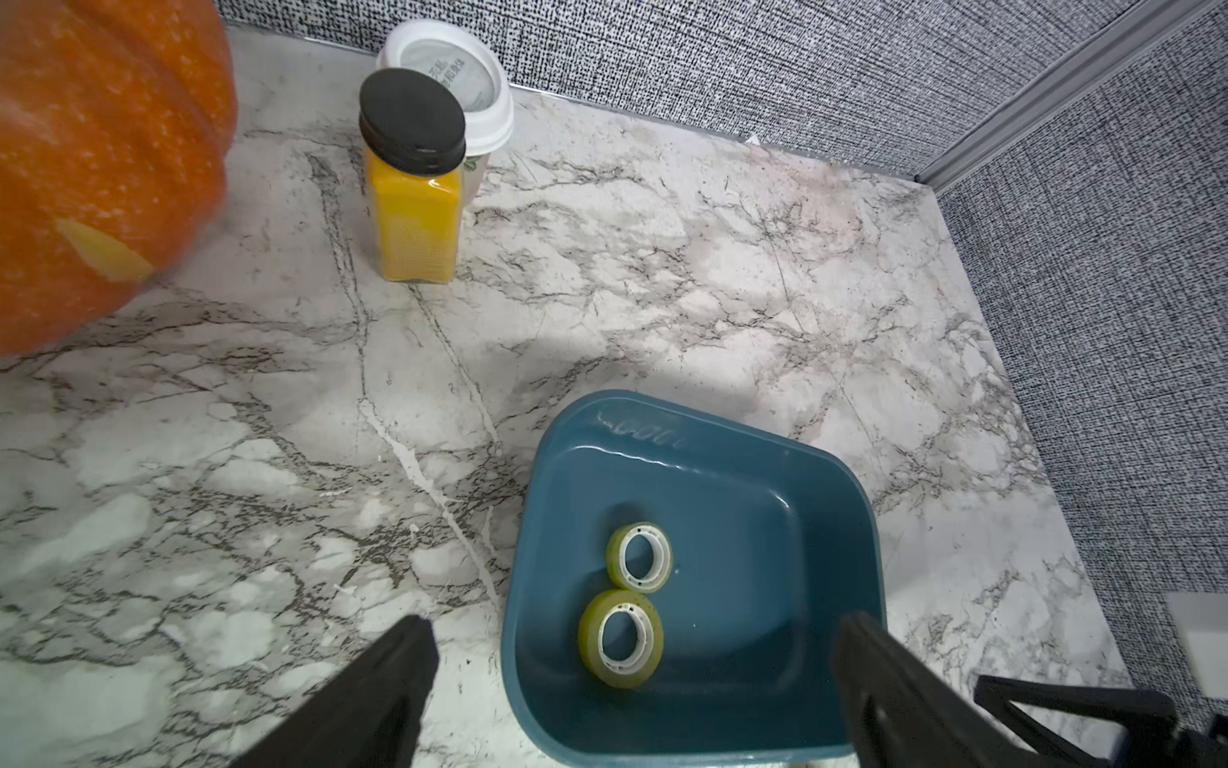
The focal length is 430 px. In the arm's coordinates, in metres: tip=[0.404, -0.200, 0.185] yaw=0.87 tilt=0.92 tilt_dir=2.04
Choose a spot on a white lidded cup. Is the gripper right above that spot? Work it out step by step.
White lidded cup: pixel (465, 73)
Going straight down, the gripper lands at: (519, 601)
Offset right in the image ≈ -0.052 m
Offset up in the image ≈ 0.254 m
Image right, in the arm's axes = (cos(yaw), sin(yaw)) = (cos(0.87), sin(0.87)) = (0.645, 0.764)
Image up, in the arm's axes = (-sin(yaw), cos(yaw)) = (-0.764, 0.645)
Move = offset right × image right + offset up × image up = -0.052 × (0.645, 0.764) + 0.254 × (-0.764, 0.645) = (-0.228, 0.124) m
New position = tip + move = (0.404, -0.200) + (-0.228, 0.124) = (0.176, -0.076) m
Distance to move = √((-0.228)² + 0.124²) = 0.260 m
Lined up (within 0.02 m)? 0.260 ≥ 0.02, so no
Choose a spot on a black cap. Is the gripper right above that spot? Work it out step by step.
Black cap: pixel (412, 121)
Going straight down, the gripper lands at: (519, 601)
Offset right in the image ≈ -0.069 m
Offset up in the image ≈ 0.178 m
Image right, in the arm's axes = (cos(yaw), sin(yaw)) = (cos(0.87), sin(0.87)) = (0.645, 0.764)
Image up, in the arm's axes = (-sin(yaw), cos(yaw)) = (-0.764, 0.645)
Move = offset right × image right + offset up × image up = -0.069 × (0.645, 0.764) + 0.178 × (-0.764, 0.645) = (-0.180, 0.062) m
New position = tip + move = (0.404, -0.200) + (-0.180, 0.062) = (0.224, -0.138) m
Distance to move = √((-0.180)² + 0.062²) = 0.190 m
Lined up (within 0.02 m)? 0.190 ≥ 0.02, so no
